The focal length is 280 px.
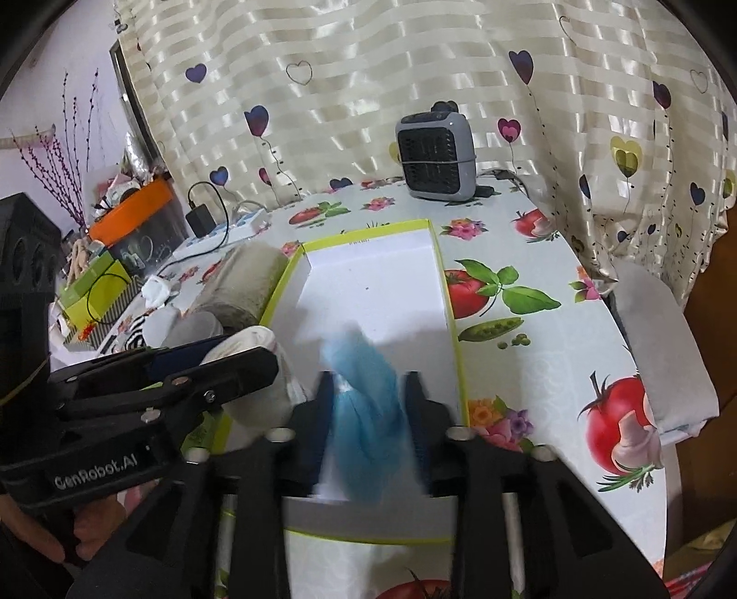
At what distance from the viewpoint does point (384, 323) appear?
23.3 centimetres

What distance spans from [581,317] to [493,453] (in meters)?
0.17

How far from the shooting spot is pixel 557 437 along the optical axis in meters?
0.13

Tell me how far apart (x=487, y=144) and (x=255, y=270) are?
463 millimetres

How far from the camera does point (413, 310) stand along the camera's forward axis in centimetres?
23.5

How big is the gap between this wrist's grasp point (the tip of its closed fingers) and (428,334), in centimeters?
9.7

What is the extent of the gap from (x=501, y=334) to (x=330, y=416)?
154mm

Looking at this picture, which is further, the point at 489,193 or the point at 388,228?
the point at 489,193

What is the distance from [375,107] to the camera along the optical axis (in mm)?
416

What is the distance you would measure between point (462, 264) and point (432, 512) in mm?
221

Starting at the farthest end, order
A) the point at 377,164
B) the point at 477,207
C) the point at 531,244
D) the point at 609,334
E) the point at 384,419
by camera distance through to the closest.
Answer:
the point at 377,164, the point at 477,207, the point at 531,244, the point at 609,334, the point at 384,419

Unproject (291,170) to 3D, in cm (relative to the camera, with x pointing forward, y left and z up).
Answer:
(52.4, 15.7, 28.9)

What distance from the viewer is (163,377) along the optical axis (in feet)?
0.40

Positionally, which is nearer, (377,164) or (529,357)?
(529,357)

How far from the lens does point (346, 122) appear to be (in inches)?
17.27

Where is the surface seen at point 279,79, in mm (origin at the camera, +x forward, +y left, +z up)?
(365, 156, 413)

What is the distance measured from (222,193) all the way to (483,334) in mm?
635

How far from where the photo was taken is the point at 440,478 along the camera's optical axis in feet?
0.21

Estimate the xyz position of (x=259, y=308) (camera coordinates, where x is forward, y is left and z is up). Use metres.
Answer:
(0.236, 0.094, 0.001)

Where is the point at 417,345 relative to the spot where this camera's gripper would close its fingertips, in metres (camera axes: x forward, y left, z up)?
(0.078, -0.037, 0.010)

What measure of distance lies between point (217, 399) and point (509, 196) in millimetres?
428

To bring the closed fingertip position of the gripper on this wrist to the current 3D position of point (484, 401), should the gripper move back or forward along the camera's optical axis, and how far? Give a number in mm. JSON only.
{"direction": "forward", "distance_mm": 32}

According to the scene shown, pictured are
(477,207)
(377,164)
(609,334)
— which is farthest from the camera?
(377,164)

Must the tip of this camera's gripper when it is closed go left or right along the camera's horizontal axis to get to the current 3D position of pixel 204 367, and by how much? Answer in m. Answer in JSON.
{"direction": "left", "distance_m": 0.066}

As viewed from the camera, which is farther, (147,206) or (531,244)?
(147,206)

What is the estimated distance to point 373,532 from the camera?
118 mm

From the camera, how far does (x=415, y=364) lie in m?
0.20
